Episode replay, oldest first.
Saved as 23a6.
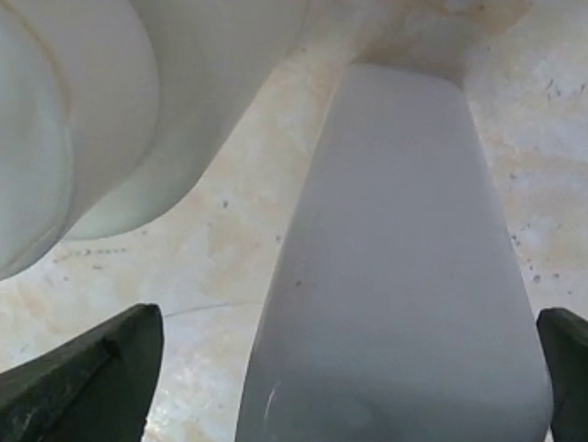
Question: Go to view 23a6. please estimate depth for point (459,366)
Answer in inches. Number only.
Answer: 3.7

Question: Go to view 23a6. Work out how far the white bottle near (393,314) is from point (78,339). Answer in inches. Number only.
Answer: 2.2

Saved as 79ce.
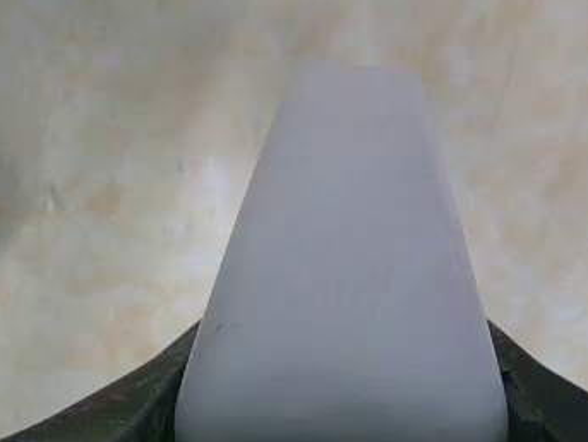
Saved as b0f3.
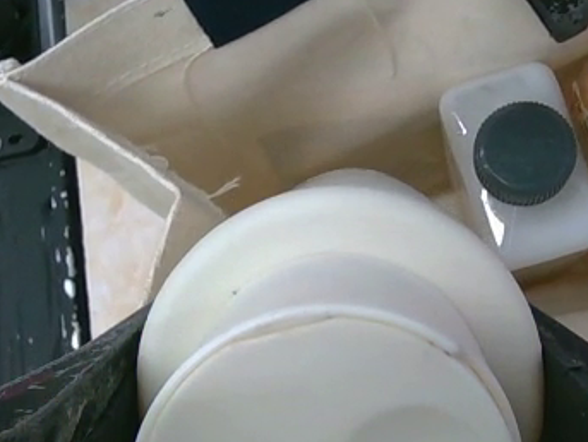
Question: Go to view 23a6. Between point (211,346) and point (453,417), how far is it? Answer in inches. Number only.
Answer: 8.7

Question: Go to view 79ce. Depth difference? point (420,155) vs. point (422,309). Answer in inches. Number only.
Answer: 2.0

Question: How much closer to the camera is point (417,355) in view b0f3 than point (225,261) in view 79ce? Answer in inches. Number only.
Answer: 1.7

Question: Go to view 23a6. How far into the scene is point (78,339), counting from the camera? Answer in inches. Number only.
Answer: 4.7

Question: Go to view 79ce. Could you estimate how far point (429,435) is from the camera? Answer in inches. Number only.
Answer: 3.4

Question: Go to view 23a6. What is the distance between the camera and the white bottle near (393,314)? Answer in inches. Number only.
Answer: 4.0

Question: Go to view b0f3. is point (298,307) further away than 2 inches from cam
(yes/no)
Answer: Yes

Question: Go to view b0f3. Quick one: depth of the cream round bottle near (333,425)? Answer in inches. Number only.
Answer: 3.2

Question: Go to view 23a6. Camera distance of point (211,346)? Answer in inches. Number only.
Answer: 11.9

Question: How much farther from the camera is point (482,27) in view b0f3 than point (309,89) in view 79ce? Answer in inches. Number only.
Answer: 2.1

